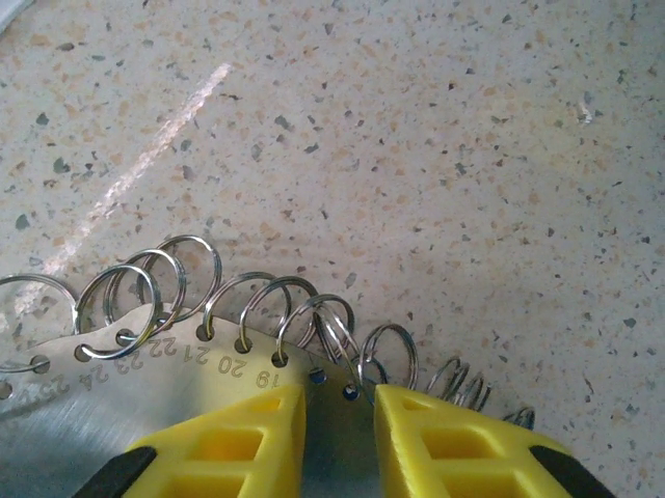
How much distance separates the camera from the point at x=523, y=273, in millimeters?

About 123 millimeters from the camera.

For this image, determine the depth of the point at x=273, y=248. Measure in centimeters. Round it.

It's 11 centimeters away.

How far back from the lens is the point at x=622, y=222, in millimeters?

Around 131 millimeters.

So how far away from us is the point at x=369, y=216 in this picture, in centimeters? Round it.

Its depth is about 12 centimeters.

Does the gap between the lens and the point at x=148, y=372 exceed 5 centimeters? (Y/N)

Y

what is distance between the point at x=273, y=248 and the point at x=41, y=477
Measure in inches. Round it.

It's about 3 inches.

